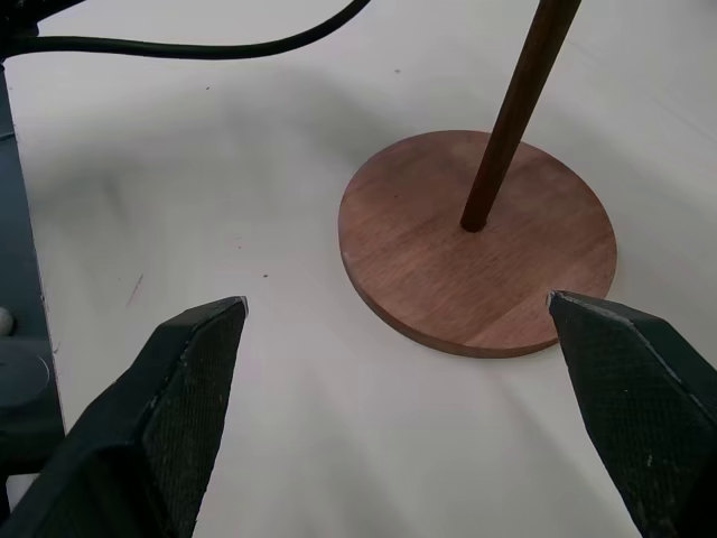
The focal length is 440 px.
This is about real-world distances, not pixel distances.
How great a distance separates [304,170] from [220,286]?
0.285 feet

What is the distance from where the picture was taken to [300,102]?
0.29m

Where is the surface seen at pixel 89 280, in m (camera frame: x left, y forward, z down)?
(0.133, 0.221, 0.006)

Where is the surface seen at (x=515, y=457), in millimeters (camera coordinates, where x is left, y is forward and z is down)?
(-64, 173, 75)

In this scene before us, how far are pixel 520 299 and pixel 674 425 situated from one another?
5.81 inches

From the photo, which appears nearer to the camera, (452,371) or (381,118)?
(452,371)

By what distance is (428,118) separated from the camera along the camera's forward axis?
28.7 cm

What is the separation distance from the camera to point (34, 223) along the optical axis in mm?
240

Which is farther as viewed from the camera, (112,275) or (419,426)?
(112,275)

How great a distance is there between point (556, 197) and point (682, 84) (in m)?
0.17

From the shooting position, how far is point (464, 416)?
0.18m

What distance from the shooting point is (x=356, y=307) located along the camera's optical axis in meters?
0.21

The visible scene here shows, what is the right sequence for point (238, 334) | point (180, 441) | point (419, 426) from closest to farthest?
point (180, 441)
point (238, 334)
point (419, 426)

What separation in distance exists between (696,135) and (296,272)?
0.27m

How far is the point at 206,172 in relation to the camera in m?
0.26

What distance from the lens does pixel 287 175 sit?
0.26m

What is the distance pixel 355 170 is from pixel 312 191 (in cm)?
3.0

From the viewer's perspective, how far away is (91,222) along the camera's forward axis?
240 mm

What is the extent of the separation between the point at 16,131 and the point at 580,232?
0.34 metres

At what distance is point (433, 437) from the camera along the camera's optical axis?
180 mm

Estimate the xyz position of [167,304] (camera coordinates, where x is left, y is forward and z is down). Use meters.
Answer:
(0.090, 0.214, 0.017)

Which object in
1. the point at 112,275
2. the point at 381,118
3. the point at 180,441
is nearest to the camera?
the point at 180,441

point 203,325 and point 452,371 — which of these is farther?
point 452,371
